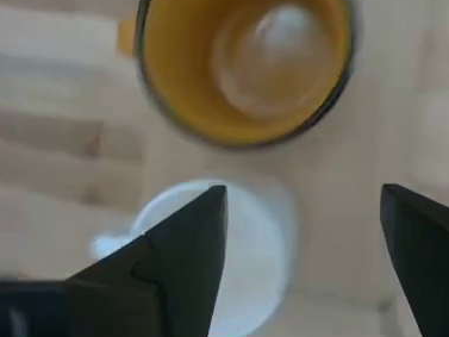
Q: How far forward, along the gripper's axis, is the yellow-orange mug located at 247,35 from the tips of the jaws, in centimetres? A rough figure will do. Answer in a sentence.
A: The remaining forward travel before the fingers are even with the yellow-orange mug located at 247,35 is 20 centimeters.
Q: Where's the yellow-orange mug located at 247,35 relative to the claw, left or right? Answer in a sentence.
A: In the photo, the yellow-orange mug located at 247,35 is found to the left of the gripper.
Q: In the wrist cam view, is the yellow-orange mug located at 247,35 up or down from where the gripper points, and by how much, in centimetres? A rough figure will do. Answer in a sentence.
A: Viewed through the wrist-mounted camera, the yellow-orange mug located at 247,35 is displaced vertically from the gripper's boresight by 2 centimeters up.
